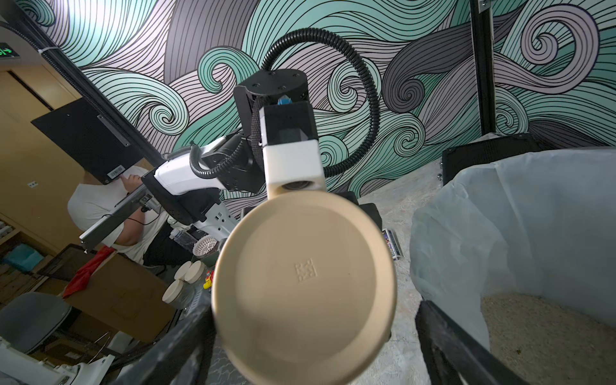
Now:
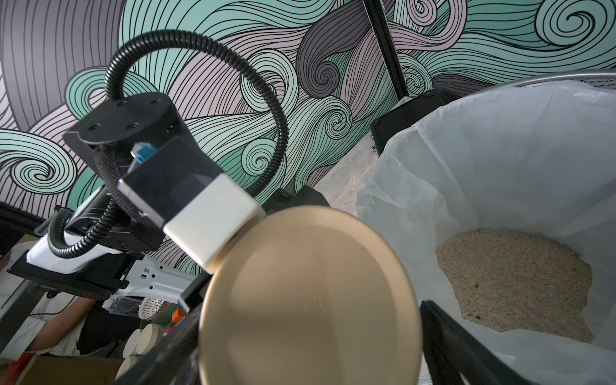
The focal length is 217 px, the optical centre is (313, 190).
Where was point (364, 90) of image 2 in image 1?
[445, 116]
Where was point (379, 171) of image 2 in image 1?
[443, 196]
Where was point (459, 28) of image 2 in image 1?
[581, 74]
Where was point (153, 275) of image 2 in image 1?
[223, 220]
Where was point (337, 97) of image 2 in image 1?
[415, 115]
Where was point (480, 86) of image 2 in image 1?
[587, 142]
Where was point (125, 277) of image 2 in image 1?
[205, 213]
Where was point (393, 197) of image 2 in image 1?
[452, 224]
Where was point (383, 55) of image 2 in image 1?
[478, 85]
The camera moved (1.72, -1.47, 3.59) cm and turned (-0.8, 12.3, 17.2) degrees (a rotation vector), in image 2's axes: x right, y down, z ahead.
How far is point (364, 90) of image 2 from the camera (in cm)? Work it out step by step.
Same point in image 1: (445, 116)
Lens distortion: small, but non-square pixels can throw off triangulation
Depth by eye: about 78.6 cm
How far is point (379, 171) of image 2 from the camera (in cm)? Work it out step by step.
Same point in image 1: (443, 196)
Lens distortion: small
With the camera's turn undone = (443, 196) rotated by (0.8, -12.3, -17.2) degrees = (383, 164)
Disparity in y = 164 - 171 = -7 px, too small to triangulate
Depth by eye: about 26.3 cm
